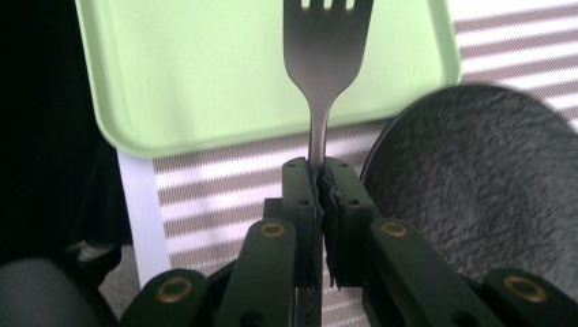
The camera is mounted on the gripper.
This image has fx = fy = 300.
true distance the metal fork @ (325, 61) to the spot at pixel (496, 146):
19.9 centimetres.
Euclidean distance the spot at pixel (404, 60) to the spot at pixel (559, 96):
14.7 centimetres.
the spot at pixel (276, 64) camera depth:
22.0 centimetres.
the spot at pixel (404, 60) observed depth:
23.6 centimetres.
